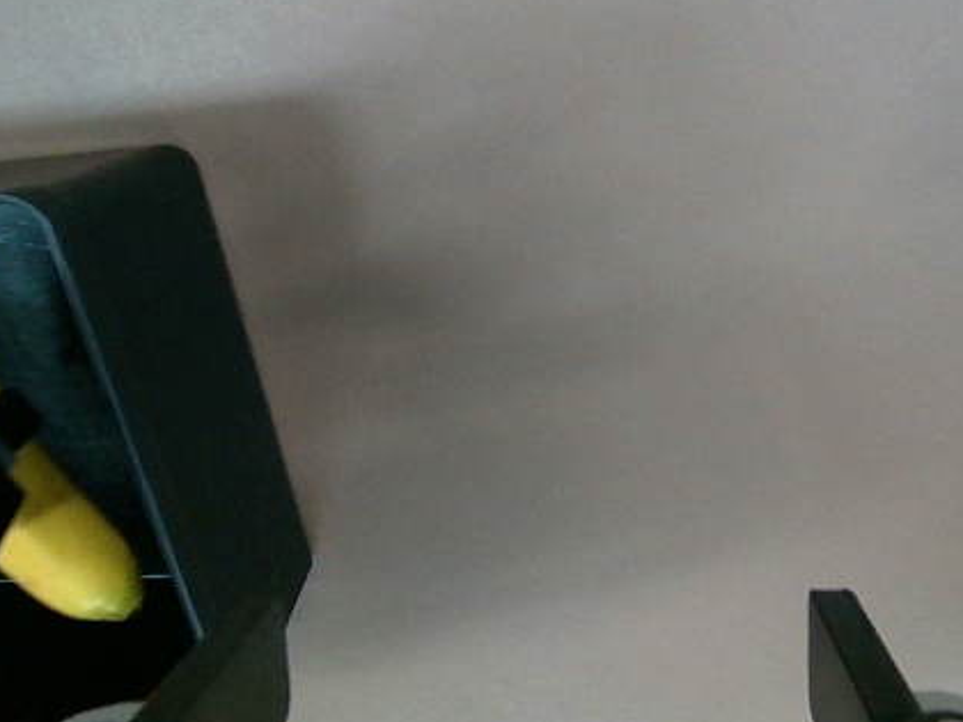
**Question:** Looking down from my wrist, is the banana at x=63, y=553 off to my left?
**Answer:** yes

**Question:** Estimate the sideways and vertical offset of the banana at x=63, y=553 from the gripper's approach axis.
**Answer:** 20.6 centimeters left / 7.1 centimeters down

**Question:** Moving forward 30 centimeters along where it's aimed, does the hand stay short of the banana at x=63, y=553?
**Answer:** no

